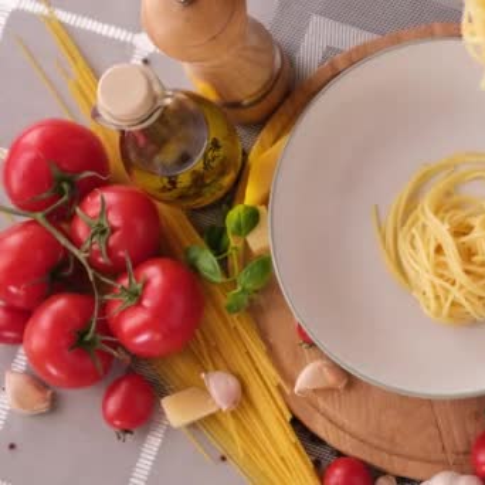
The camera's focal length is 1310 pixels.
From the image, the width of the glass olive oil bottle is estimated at 67 mm.
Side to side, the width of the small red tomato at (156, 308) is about 60 mm.
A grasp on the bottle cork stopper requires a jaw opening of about 35 mm.
